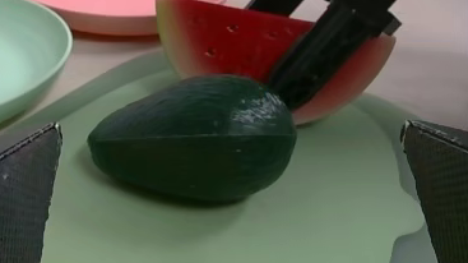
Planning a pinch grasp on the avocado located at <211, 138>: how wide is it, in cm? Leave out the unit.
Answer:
5.4
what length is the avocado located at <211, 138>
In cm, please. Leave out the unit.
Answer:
8.9
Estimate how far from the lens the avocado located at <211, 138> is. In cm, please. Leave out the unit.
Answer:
20.5
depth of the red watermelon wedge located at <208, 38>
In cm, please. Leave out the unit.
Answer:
27.1
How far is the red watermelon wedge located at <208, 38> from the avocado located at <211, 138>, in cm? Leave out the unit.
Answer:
8.2
